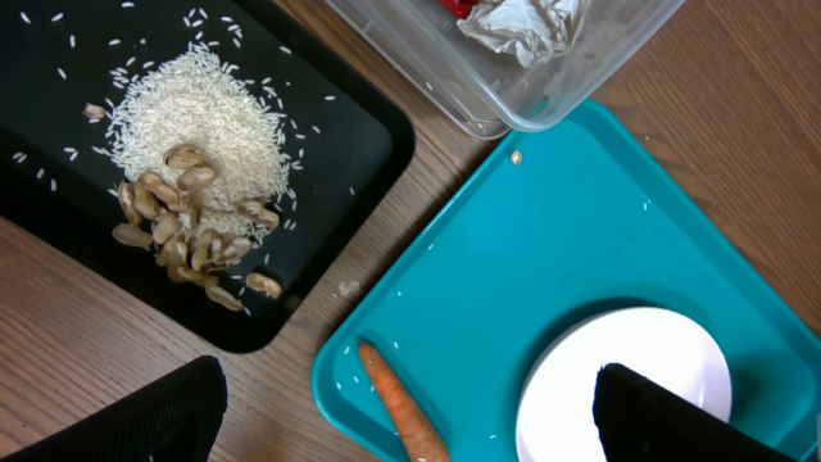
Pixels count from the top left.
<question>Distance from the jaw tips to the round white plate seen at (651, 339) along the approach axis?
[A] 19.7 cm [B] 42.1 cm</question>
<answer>[A] 19.7 cm</answer>
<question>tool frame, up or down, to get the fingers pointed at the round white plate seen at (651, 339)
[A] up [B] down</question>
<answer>[B] down</answer>
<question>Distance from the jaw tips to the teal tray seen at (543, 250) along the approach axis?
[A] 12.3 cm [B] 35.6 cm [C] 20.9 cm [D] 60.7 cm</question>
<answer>[C] 20.9 cm</answer>
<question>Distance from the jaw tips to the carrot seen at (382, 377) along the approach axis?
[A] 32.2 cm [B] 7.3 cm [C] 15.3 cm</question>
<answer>[C] 15.3 cm</answer>
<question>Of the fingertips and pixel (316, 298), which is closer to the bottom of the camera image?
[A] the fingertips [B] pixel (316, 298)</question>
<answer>[A] the fingertips</answer>
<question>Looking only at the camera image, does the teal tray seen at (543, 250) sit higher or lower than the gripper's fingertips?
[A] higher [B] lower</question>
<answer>[A] higher</answer>
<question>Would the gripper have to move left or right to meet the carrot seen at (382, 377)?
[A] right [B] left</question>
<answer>[B] left</answer>
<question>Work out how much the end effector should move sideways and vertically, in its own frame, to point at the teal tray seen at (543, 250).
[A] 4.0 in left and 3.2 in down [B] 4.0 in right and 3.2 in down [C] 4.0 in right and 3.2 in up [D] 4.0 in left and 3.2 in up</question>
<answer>[B] 4.0 in right and 3.2 in down</answer>
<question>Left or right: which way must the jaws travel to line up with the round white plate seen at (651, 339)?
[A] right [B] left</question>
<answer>[A] right</answer>
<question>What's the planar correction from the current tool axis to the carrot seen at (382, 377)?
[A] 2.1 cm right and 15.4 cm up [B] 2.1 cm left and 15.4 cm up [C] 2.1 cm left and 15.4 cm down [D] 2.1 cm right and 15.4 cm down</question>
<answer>[C] 2.1 cm left and 15.4 cm down</answer>
